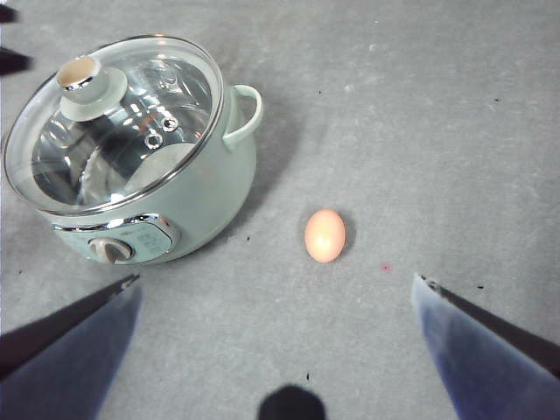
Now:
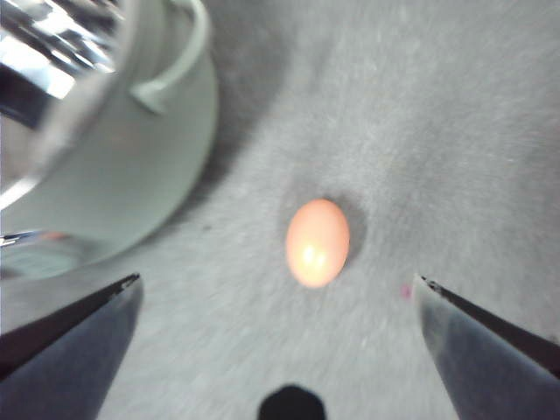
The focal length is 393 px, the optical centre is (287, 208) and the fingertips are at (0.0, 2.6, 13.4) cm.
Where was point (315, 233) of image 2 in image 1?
[323, 227]
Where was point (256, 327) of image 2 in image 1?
[285, 297]
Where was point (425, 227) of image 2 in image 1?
[394, 228]
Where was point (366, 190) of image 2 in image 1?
[354, 208]
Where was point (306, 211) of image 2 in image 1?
[317, 216]
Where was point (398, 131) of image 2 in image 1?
[372, 174]
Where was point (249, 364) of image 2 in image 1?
[282, 320]
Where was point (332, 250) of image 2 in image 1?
[335, 237]
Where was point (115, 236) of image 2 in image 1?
[196, 231]
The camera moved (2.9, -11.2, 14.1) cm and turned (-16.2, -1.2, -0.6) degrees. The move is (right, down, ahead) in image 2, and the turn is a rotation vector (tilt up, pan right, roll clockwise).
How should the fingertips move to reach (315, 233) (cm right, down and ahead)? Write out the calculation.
Same point in image 1: (323, 227)
Lens distortion: small
With the camera's turn undone = (323, 227) rotated by (16.2, 1.2, 0.6) degrees = (333, 114)
Parallax in y = 114 - 233 = -119 px
Pixels from centre = 114 - 208 = -94 px
Depth = (focal length · move down - pixels from centre · move ahead) / parallax = (393 · (-11.2) - (-94) · 14.1) / (-119) = (-4401.6 - (-1325.4)) / (-119) = -3076.2 / (-119) = 25.9 cm
Right of the camera = (x - centre x) · depth / focal length = (315 - 287) · 25.9 / 393 = 1.8 cm
Down from the camera = (y - centre y) · depth / focal length = (233 - 208) · 25.9 / 393 = 1.6 cm
From the fingertips = (right, down, depth) - fingertips = (1.8, 1.6, 25.9) - (0.0, 2.6, 13.4) = (1.8, -1.0, 12.5) cm
If I closed now, would that point be between the fingertips? no
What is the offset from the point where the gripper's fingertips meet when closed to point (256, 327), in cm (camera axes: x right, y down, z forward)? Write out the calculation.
Same point in image 1: (285, 297)
Lens distortion: small
With the camera's turn undone = (285, 297) rotated by (16.2, 1.2, 0.6) degrees = (293, 184)
Parallax in y = 184 - 327 = -143 px
Pixels from centre = 184 - 208 = -24 px
Depth = (focal length · move down - pixels from centre · move ahead) / parallax = (393 · (-11.2) - (-24) · 14.1) / (-143) = (-4401.6 - (-338.4)) / (-143) = -4063.2 / (-143) = 28.4 cm
Right of the camera = (x - centre x) · depth / focal length = (256 - 287) · 28.4 / 393 = -2.2 cm
Down from the camera = (y - centre y) · depth / focal length = (327 - 208) · 28.4 / 393 = 8.6 cm
From the fingertips = (right, down, depth) - fingertips = (-2.2, 8.6, 28.4) - (0.0, 2.6, 13.4) = (-2.2, 6.0, 15.0) cm
If I closed now, would that point be between the fingertips? no
